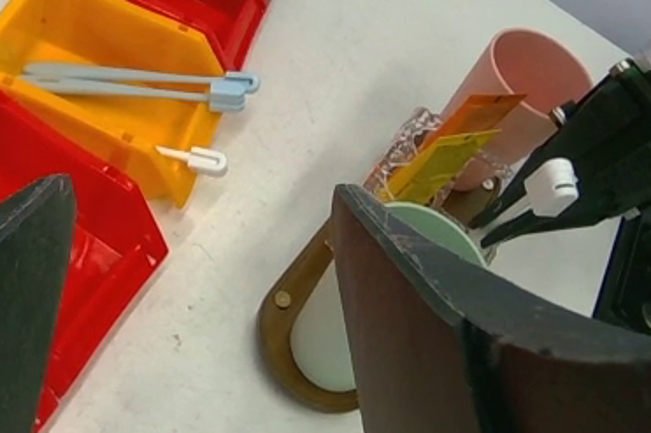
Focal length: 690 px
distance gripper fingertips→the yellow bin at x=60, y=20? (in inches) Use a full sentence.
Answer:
The distance separating the yellow bin at x=60, y=20 from the fingertips is 17.3 inches.
